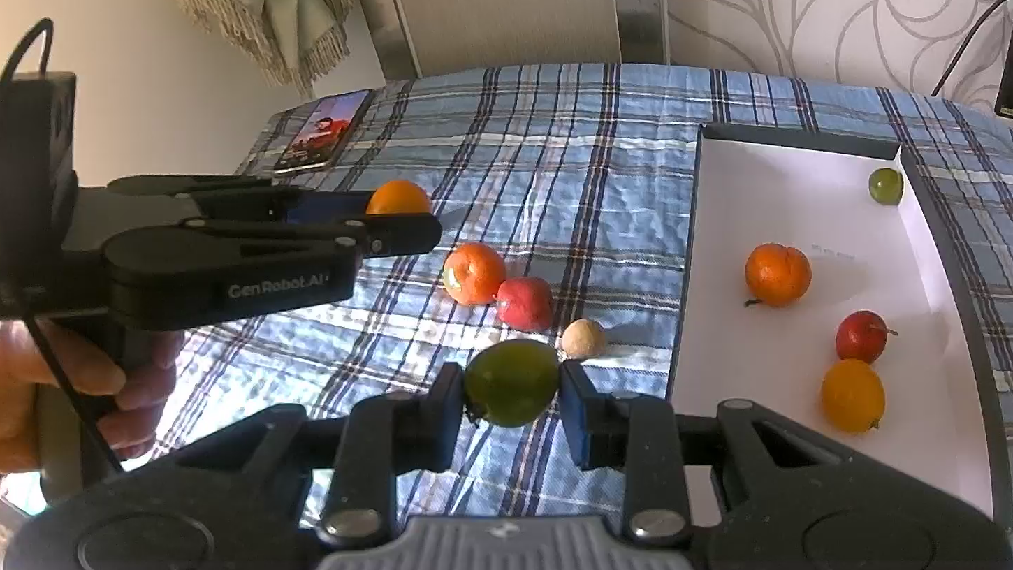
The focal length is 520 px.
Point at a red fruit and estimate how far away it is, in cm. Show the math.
Position in the image: (524, 298)
Edge pixels: (497, 304), (551, 304)
Size in the image = 551 - 497 = 54 px
True size ~ 3.1 cm
Depth = focal length * true size / size in the image = 520 * 3.1 / 54 = 29.9 cm
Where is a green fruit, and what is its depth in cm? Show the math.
Position in the image: (508, 380)
Edge pixels: (511, 340), (511, 426)
Size in the image = 426 - 340 = 86 px
True size ~ 2.3 cm
Depth = focal length * true size / size in the image = 520 * 2.3 / 86 = 13.9 cm
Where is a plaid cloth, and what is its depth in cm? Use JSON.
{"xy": [566, 169], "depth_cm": 42.1}
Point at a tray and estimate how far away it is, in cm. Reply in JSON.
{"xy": [796, 188], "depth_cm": 34.8}
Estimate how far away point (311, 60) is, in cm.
60.9
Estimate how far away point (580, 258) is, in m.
0.34
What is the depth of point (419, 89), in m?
0.56
